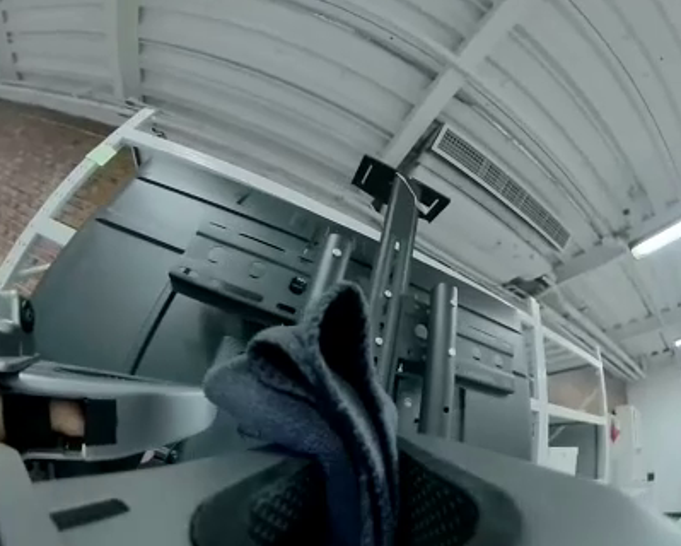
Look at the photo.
(1) How far from the camera would you say the cloth at column 325, row 408 is? No need to be exact. Use a full sentence.
Solution: The image puts the cloth at column 325, row 408 at a depth of 0.07m.
(2) Given 0.3m, is point column 355, row 248 nearer the camera than that? (Y/N)
Solution: N.
(3) From where the camera stands, is point column 526, row 149 or point column 408, row 260 closer? Use a full sentence.
Solution: Of point column 526, row 149 and point column 408, row 260, the shallower in depth is point column 408, row 260.
(4) Estimate how far point column 408, row 260 lies from the cloth at column 325, row 408 in the physical scene. No need to be exact. Use a full sentence.
Solution: The segment joining the cloth at column 325, row 408 and point column 408, row 260 has a length of 0.45m.
(5) At what distance from the camera does point column 412, row 132 appear? No need to be exact. Use a full sentence.
Solution: The range from the camera to point column 412, row 132 is 1.38m.
